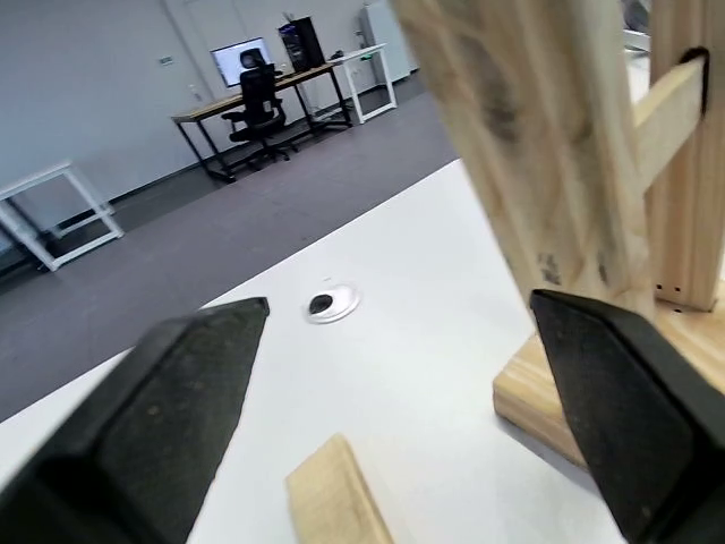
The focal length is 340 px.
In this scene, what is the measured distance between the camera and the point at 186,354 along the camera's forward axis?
0.205 ft

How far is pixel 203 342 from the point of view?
0.221 feet

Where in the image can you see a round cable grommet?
(333,305)

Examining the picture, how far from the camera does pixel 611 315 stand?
0.221ft

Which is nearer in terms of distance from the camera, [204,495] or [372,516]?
[204,495]

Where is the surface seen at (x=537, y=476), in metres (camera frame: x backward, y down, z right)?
(-0.175, 0.095, 0.083)

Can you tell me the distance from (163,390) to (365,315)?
25.7 centimetres

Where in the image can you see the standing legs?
[532, 126]

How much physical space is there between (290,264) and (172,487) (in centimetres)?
37.2

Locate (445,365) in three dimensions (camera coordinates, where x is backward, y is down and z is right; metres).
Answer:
(-0.247, 0.054, 0.051)

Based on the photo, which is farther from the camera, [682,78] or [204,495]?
[682,78]

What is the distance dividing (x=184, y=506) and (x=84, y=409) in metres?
0.025

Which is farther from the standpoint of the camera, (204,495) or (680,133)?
(680,133)

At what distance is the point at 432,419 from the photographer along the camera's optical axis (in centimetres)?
21.5

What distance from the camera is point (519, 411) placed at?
192 mm

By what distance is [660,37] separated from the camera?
0.478 ft

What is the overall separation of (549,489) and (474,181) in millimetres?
155

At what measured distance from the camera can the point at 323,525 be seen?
0.171m

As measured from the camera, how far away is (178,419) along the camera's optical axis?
0.197 feet
